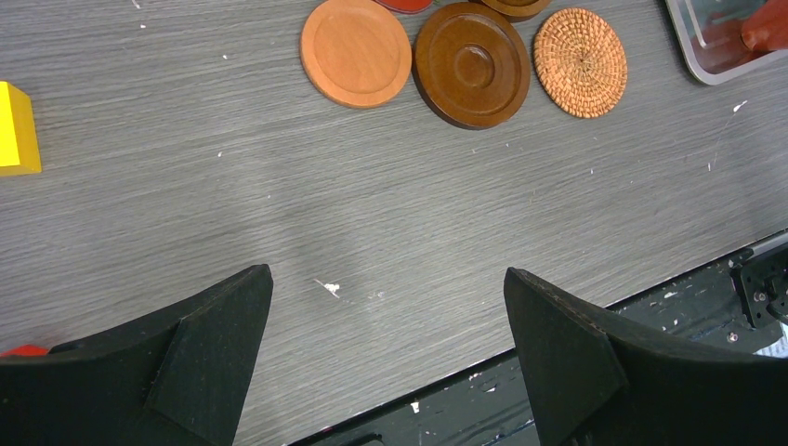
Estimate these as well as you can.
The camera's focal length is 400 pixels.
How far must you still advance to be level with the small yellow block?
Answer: 3.9 inches
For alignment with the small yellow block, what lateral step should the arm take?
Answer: left: 8.5 inches
